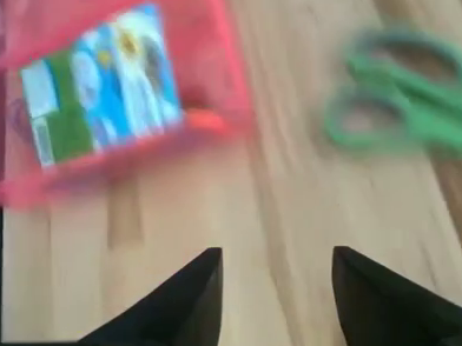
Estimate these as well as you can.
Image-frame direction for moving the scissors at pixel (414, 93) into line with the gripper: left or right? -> left
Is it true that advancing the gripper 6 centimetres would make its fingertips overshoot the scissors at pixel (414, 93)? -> nope
